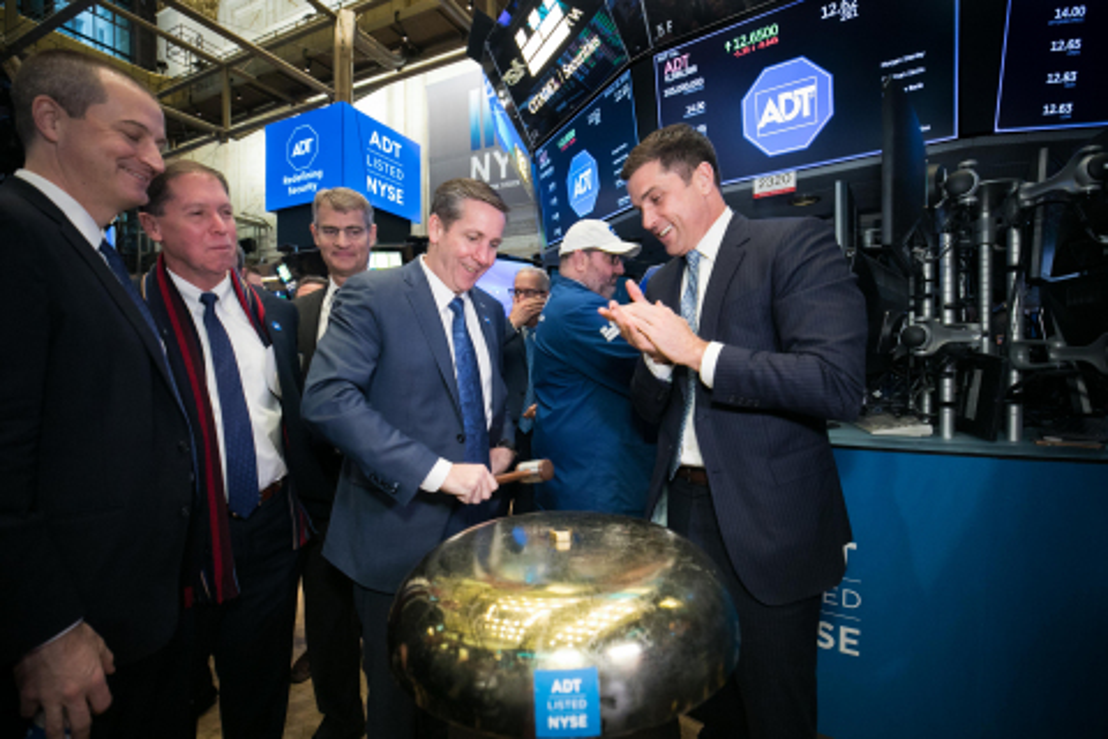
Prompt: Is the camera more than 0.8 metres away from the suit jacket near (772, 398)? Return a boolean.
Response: true

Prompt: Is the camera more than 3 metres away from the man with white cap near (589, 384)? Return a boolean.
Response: false

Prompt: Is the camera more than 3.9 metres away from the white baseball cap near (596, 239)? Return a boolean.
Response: false

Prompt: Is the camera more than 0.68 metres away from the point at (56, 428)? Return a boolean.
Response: true

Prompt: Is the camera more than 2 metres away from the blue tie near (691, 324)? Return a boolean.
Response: false

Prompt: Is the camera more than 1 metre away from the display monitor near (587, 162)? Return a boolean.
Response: true

